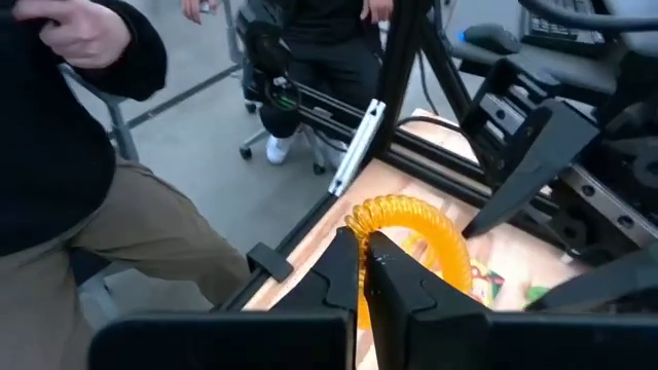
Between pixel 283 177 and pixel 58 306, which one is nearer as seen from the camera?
pixel 58 306

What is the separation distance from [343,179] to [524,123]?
34.3cm

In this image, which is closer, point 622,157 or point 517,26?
point 622,157

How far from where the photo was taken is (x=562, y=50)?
2.372ft

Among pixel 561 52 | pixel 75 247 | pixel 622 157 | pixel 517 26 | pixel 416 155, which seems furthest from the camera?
pixel 517 26

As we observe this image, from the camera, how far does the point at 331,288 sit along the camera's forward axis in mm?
67

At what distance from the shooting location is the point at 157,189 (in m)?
0.72

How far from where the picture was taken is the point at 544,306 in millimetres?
118

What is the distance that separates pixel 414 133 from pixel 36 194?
616 millimetres

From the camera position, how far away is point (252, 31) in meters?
0.53

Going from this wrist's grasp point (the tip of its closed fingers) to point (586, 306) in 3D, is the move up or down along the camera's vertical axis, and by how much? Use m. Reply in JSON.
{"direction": "down", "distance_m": 0.025}

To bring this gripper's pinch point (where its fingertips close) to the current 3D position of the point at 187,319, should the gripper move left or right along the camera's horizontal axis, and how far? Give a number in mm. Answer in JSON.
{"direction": "left", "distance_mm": 26}

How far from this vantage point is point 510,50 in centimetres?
69.6

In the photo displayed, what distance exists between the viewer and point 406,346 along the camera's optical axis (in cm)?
6.2

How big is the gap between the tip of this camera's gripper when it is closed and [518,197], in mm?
77

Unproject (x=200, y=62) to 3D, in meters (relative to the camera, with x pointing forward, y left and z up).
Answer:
(2.294, 0.885, 0.852)

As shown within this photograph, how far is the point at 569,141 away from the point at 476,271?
31.1 cm

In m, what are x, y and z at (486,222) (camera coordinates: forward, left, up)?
(0.137, -0.065, -0.015)

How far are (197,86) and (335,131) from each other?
1791mm

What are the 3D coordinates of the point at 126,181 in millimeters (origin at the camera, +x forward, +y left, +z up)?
(664, 404, 9)

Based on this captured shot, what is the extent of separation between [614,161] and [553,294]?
0.08m

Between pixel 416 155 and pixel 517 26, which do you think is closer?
pixel 416 155

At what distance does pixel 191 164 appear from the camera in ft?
5.40

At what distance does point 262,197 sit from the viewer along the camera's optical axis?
1.53m

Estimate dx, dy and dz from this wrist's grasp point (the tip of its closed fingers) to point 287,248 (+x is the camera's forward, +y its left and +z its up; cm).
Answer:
(32.6, 6.5, -6.2)

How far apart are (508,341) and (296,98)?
619 millimetres

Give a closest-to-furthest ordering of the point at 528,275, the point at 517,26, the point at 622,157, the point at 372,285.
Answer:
the point at 372,285 → the point at 622,157 → the point at 528,275 → the point at 517,26
